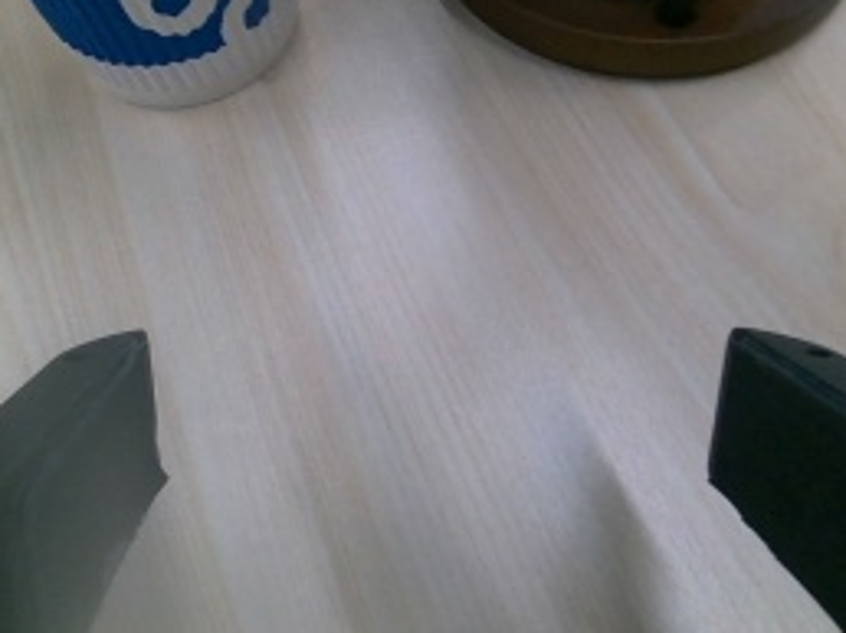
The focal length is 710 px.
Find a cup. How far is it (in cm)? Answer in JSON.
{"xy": [168, 4], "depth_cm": 14.0}
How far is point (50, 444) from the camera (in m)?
0.069
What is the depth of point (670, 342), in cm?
13.8
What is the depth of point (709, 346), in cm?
13.7
